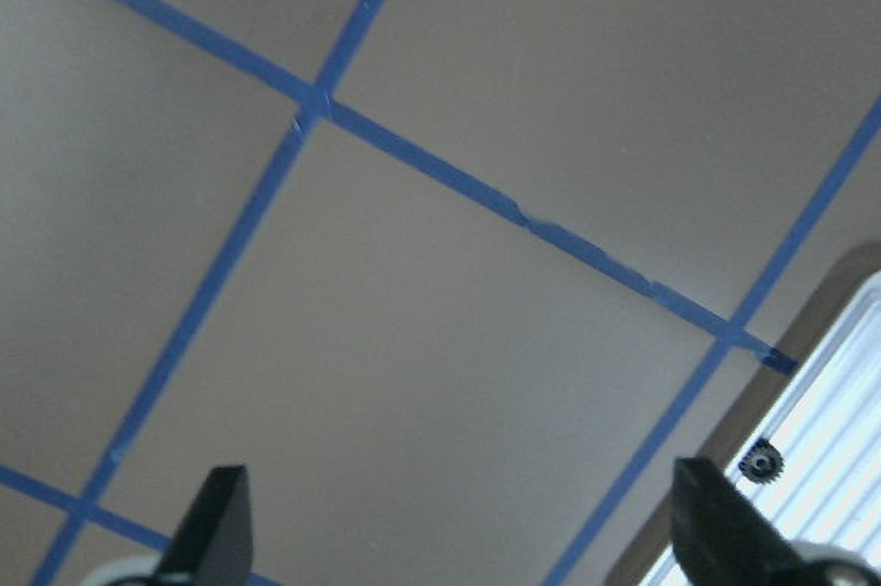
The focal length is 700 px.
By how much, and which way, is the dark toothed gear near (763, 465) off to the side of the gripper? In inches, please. Right 6.9 inches
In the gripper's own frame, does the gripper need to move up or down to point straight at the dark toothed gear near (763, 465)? Down
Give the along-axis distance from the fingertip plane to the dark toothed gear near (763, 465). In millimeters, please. Approx. 195 millimeters
